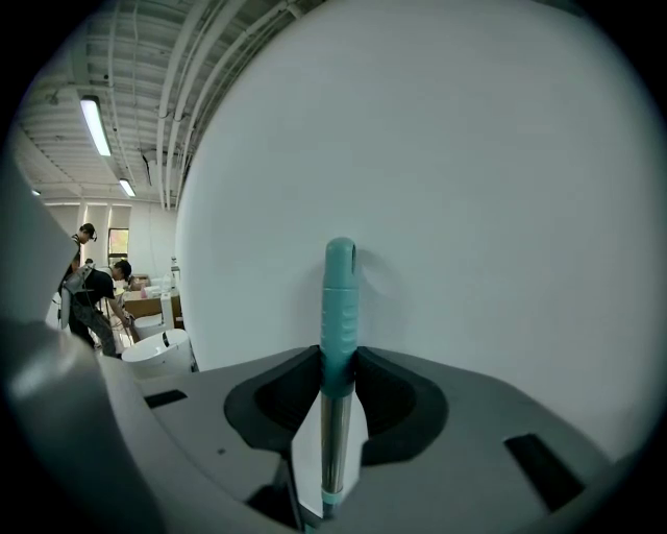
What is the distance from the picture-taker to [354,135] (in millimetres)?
101

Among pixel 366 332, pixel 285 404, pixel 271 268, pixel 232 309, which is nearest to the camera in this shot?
pixel 285 404

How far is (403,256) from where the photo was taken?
0.087 meters

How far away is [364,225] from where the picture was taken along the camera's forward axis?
0.100 m

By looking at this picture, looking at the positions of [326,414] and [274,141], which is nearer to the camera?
[326,414]

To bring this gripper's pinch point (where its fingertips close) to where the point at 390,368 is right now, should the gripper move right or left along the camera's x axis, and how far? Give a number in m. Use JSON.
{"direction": "right", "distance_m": 0.034}

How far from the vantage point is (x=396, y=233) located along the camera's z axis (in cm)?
8.9

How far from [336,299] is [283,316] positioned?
0.216 feet

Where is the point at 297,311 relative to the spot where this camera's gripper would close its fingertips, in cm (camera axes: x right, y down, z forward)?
(-2.6, -1.6, 2.3)

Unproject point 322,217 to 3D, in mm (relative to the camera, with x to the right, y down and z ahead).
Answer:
(-10, -38, 115)

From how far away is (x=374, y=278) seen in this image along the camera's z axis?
96 mm

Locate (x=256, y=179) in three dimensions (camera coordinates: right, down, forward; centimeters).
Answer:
(-9.1, -10.2, 15.6)

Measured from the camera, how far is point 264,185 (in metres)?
0.149

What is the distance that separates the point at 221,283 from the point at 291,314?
0.136m

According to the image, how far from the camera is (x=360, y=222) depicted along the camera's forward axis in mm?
101

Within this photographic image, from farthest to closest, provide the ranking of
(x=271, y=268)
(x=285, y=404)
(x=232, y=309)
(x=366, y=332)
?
(x=232, y=309) → (x=271, y=268) → (x=366, y=332) → (x=285, y=404)

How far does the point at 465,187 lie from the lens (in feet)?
0.218

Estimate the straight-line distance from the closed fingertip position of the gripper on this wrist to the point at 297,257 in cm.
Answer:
7.0

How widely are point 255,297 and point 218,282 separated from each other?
96mm

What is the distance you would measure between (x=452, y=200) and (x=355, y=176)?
0.065 m

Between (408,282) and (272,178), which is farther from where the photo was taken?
(272,178)

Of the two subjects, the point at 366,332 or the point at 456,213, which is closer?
the point at 456,213

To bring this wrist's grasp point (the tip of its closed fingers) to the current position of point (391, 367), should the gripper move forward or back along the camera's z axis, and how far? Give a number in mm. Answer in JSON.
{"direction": "back", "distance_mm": 37}

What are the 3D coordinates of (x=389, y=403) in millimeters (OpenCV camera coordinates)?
(27, 68, 63)

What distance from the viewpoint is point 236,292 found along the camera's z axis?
17.5 centimetres

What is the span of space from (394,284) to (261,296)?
0.419 feet

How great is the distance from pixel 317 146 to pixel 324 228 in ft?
0.258
